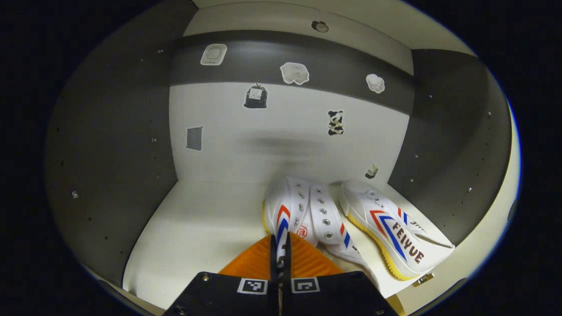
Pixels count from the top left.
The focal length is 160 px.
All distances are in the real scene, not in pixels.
* **range pixel (391, 199) to pixel (232, 82):** 0.39 m
* **pixel (312, 74) depth:** 0.22 m
* **additional distance pixel (344, 59) beyond pixel (218, 224):** 0.03 m
